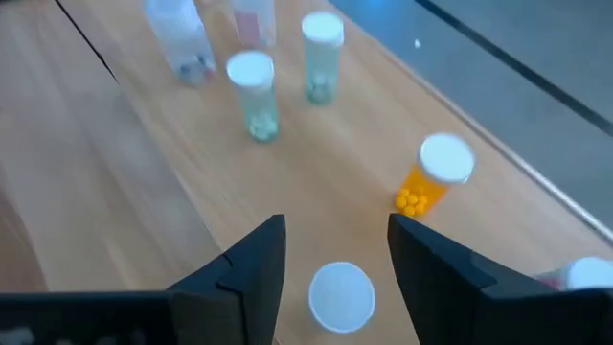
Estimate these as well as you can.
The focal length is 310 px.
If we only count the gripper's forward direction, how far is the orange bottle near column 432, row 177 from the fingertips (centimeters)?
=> 4.3 cm
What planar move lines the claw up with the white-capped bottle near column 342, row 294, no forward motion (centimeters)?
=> 0.1 cm to the right; 3.2 cm down
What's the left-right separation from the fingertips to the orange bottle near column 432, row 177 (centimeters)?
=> 4.7 cm to the right
